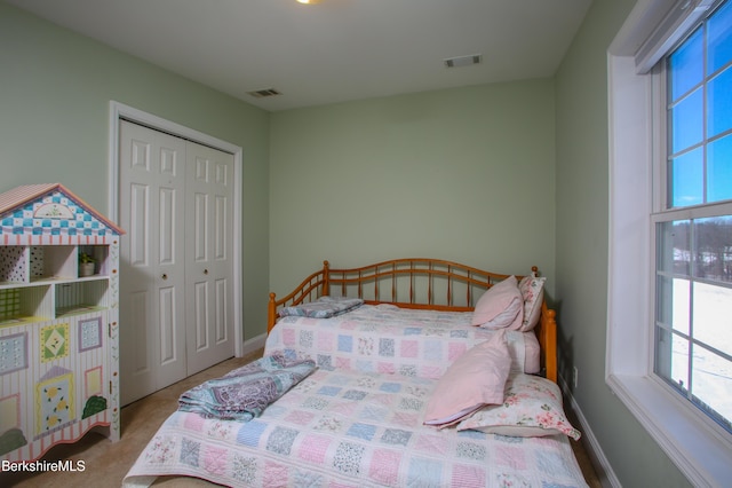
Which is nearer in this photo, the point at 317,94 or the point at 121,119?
the point at 121,119

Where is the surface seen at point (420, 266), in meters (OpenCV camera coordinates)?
(0.52, 0.21, 3.35)

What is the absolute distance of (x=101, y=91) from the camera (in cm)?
233

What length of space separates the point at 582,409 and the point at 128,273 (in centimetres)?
316

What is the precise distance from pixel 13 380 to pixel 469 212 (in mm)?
3173

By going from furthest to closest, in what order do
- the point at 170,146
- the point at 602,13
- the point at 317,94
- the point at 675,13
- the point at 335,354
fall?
the point at 317,94, the point at 170,146, the point at 335,354, the point at 602,13, the point at 675,13

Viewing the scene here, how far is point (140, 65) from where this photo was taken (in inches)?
101

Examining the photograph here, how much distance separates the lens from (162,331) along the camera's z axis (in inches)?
110

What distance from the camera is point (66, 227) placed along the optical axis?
73.2 inches

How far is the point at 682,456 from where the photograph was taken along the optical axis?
105 cm

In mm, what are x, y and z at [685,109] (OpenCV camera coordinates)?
(1215, -511, 1336)

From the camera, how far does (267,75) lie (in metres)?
2.92

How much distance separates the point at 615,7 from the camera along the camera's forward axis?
1.63 m

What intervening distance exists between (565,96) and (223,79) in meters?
2.73

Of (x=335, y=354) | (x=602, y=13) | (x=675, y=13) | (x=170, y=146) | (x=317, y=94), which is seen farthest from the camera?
(x=317, y=94)

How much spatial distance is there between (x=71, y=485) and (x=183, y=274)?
1.54m

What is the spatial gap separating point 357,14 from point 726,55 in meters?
1.73

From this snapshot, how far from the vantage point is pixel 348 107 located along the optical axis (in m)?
3.55

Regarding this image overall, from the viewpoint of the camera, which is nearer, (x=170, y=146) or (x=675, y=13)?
(x=675, y=13)

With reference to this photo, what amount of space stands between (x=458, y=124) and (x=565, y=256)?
1470 mm

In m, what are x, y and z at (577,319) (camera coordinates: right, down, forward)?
(1.37, 0.49, 2.28)

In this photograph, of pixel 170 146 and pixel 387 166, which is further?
pixel 387 166

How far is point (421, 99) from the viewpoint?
3.30 metres
